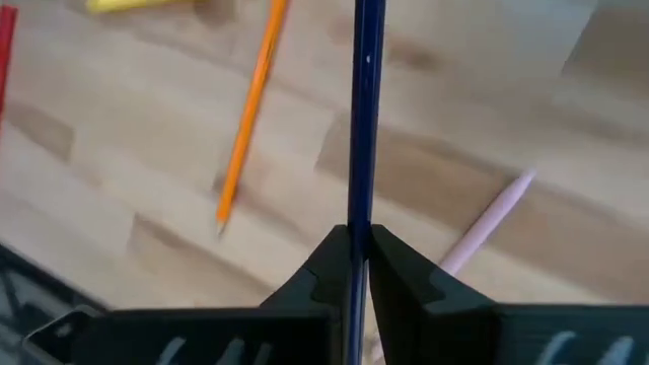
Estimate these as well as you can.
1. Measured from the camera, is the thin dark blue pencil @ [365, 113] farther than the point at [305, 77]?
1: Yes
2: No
2
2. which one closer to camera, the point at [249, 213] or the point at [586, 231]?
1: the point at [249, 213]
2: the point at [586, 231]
2
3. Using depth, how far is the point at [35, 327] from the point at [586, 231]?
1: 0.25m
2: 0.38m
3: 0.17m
2
